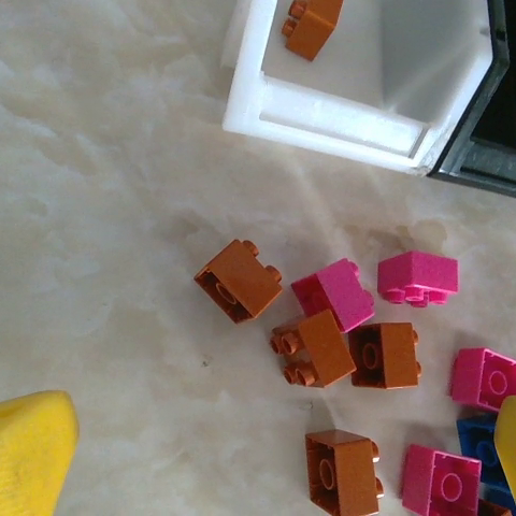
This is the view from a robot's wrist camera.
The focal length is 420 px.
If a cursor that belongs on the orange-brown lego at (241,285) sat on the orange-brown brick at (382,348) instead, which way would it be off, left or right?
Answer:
Right.
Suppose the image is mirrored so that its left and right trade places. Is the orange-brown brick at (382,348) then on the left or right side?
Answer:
Left.
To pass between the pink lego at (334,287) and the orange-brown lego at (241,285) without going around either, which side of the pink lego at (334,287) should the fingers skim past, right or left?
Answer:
Left.
